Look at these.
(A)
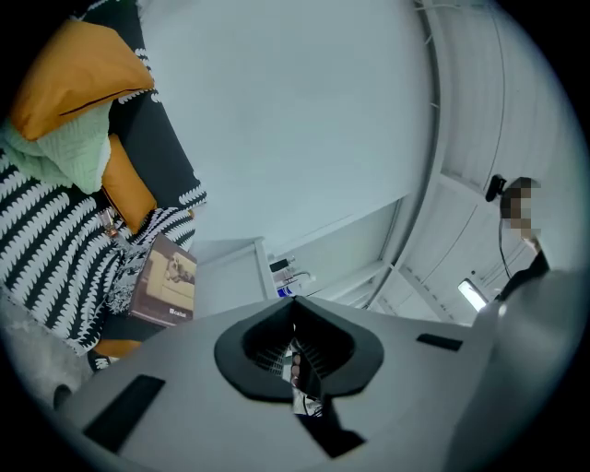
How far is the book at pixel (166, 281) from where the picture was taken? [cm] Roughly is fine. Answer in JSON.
{"result_cm": 26}

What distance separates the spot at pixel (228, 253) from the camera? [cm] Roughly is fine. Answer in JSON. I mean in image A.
{"result_cm": 90}

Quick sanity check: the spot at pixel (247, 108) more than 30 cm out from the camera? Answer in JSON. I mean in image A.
{"result": true}

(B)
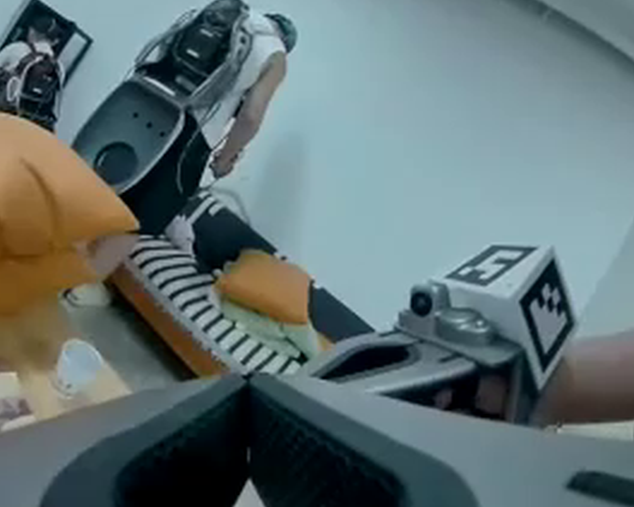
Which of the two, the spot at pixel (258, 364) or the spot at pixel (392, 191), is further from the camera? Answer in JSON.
{"result": "spot at pixel (392, 191)"}

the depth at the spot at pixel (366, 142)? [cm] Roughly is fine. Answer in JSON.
{"result_cm": 194}

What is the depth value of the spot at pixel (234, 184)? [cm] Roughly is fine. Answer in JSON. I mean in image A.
{"result_cm": 66}

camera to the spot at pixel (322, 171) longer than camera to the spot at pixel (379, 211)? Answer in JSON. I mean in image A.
{"result": false}

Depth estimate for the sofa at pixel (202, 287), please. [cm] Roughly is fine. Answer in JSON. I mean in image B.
{"result_cm": 157}

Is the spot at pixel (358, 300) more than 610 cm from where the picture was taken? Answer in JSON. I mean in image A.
{"result": false}

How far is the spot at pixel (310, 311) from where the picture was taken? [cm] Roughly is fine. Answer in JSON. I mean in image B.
{"result_cm": 187}

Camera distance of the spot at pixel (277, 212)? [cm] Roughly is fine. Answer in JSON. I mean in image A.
{"result_cm": 86}

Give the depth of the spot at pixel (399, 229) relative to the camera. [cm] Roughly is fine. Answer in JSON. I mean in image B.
{"result_cm": 190}

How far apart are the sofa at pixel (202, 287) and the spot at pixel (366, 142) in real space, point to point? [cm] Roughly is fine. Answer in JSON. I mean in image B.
{"result_cm": 115}

